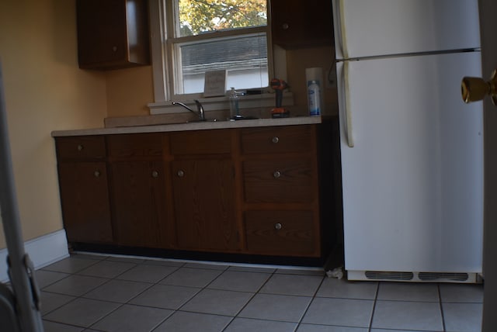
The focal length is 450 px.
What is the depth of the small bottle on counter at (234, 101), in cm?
292.2
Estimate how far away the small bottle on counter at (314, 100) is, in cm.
244.5
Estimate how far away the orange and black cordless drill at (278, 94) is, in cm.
271.3
